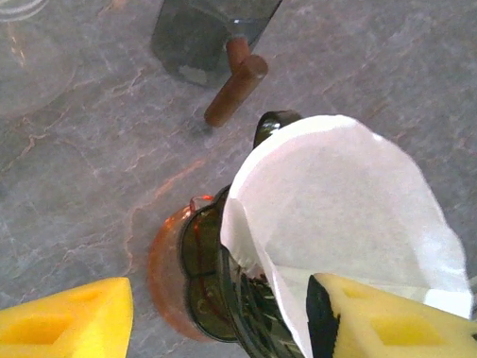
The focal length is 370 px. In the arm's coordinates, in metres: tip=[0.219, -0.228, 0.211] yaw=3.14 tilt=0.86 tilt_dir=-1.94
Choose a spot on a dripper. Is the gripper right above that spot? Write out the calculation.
Dripper: pixel (205, 260)
Where the gripper would land: (119, 289)
Offset right in the image ≈ 0.033 m
Offset up in the image ≈ 0.015 m
Image right, in the arm's axes = (cos(yaw), sin(yaw)) = (cos(3.14), sin(3.14)) = (-1.000, 0.002)
Image up, in the arm's axes = (-sin(yaw), cos(yaw)) = (-0.002, -1.000)
Move = offset right × image right + offset up × image up = 0.033 × (-1.000, 0.002) + 0.015 × (-0.002, -1.000) = (-0.033, -0.015) m
Goal = tip + move = (0.219, -0.228) + (-0.033, -0.015) = (0.186, -0.243) m
Length of the move = √((-0.033)² + (-0.015)²) = 0.036 m
Lined up (within 0.02 m)? 0.036 ≥ 0.02, so no
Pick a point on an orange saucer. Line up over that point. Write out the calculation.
Orange saucer: pixel (158, 274)
Where the gripper would land: (119, 289)
Offset right in the image ≈ 0.028 m
Offset up in the image ≈ 0.011 m
Image right, in the arm's axes = (cos(yaw), sin(yaw)) = (cos(3.14), sin(3.14)) = (-1.000, 0.002)
Image up, in the arm's axes = (-sin(yaw), cos(yaw)) = (-0.002, -1.000)
Move = offset right × image right + offset up × image up = 0.028 × (-1.000, 0.002) + 0.011 × (-0.002, -1.000) = (-0.028, -0.011) m
Goal = tip + move = (0.219, -0.228) + (-0.028, -0.011) = (0.191, -0.239) m
Length of the move = √((-0.028)² + (-0.011)²) = 0.030 m
Lined up to begin with (within 0.02 m)? 0.030 ≥ 0.02, so no
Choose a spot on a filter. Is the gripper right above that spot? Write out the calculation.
Filter: pixel (342, 203)
Where the gripper would land: (119, 289)
Offset right in the image ≈ 0.081 m
Offset up in the image ≈ 0.038 m
Image right, in the arm's axes = (cos(yaw), sin(yaw)) = (cos(3.14), sin(3.14)) = (-1.000, 0.002)
Image up, in the arm's axes = (-sin(yaw), cos(yaw)) = (-0.002, -1.000)
Move = offset right × image right + offset up × image up = 0.081 × (-1.000, 0.002) + 0.038 × (-0.002, -1.000) = (-0.081, -0.038) m
Goal = tip + move = (0.219, -0.228) + (-0.081, -0.038) = (0.138, -0.266) m
Length of the move = √((-0.081)² + (-0.038)²) = 0.089 m
Lined up (within 0.02 m)? 0.089 ≥ 0.02, so no
